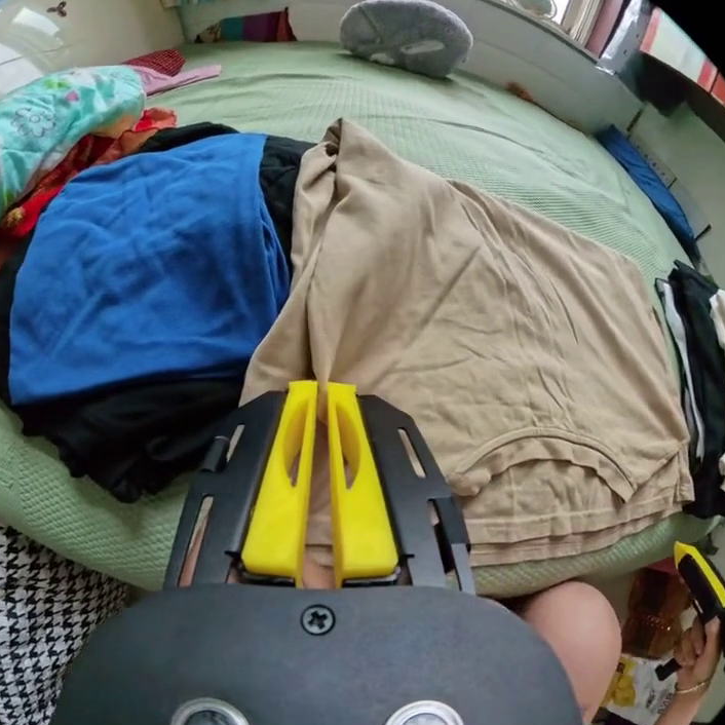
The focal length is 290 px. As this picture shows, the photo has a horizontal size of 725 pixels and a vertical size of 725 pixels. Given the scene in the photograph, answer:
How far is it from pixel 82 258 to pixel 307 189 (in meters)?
0.18

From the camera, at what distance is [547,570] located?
18.0 centimetres

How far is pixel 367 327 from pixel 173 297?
0.409ft

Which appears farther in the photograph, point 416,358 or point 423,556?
point 416,358

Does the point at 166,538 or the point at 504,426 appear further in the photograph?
the point at 504,426

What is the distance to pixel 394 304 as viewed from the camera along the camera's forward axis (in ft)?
0.65

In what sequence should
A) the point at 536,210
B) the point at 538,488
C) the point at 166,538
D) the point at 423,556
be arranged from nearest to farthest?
the point at 423,556, the point at 166,538, the point at 538,488, the point at 536,210

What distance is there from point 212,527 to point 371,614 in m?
0.04

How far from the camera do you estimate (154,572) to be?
0.450 feet

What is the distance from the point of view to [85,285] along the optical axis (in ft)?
0.46

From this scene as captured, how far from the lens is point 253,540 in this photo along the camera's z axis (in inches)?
2.28

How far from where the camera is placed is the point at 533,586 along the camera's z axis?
0.599 feet

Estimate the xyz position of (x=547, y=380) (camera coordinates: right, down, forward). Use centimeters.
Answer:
(16.2, 1.1, 22.5)

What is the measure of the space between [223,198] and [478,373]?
0.22 metres

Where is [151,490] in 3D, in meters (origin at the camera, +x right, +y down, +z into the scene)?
(-0.132, 0.078, 0.137)

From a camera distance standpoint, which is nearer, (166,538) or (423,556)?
(423,556)

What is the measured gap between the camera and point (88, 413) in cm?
12.1

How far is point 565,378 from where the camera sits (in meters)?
0.23

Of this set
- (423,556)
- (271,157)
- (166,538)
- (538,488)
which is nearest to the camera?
(423,556)

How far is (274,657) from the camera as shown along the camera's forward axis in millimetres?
32

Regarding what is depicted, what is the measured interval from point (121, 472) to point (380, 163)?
28.8 centimetres

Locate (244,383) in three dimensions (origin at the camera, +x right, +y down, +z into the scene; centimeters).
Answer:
(-6.6, 1.1, 15.3)

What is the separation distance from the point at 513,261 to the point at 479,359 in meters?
0.13
